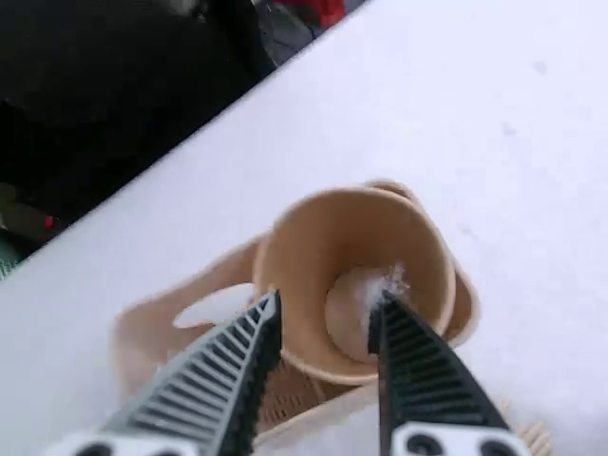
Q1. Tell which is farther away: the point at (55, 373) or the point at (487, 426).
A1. point at (55, 373)

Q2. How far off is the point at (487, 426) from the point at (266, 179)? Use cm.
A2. 31.9

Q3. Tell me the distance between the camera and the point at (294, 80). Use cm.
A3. 41.2

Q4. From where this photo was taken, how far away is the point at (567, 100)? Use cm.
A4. 34.9

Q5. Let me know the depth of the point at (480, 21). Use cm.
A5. 39.2

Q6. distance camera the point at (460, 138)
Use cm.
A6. 35.7

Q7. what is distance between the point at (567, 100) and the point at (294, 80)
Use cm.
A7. 23.5

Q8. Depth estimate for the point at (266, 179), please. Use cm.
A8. 38.2

